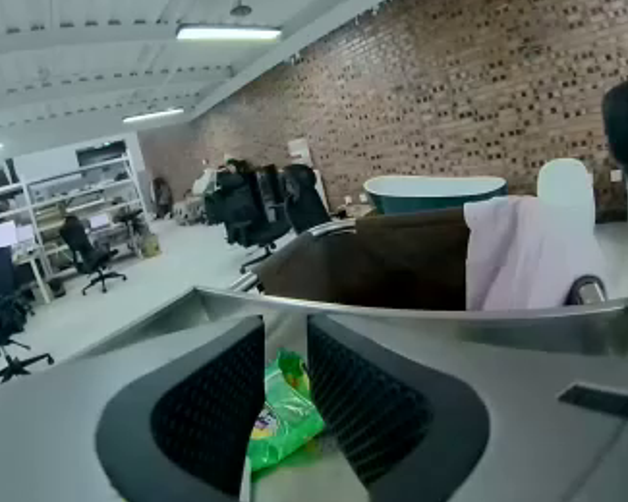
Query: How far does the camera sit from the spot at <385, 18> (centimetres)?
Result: 282.0 centimetres
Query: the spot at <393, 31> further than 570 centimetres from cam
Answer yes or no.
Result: no
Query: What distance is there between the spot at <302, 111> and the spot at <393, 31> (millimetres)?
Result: 1862 millimetres
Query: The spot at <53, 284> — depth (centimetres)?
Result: 348.8 centimetres
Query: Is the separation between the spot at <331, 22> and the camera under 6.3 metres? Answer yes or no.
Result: yes
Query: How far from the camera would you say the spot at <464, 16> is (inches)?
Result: 91.2 inches
